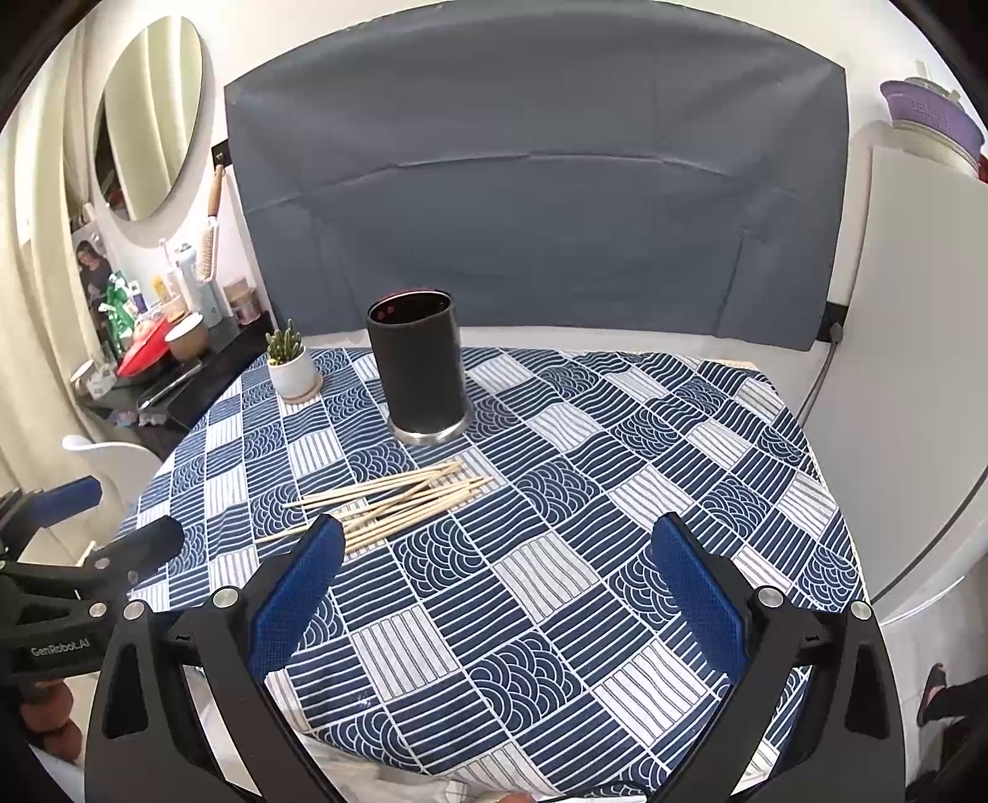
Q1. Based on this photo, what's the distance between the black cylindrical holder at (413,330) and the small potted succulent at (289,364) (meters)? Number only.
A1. 0.265

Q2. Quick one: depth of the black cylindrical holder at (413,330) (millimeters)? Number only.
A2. 382

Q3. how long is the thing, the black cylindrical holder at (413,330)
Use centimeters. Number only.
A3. 19.6

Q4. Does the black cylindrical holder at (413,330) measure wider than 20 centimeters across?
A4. no

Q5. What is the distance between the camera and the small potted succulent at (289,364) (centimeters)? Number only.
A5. 51.8

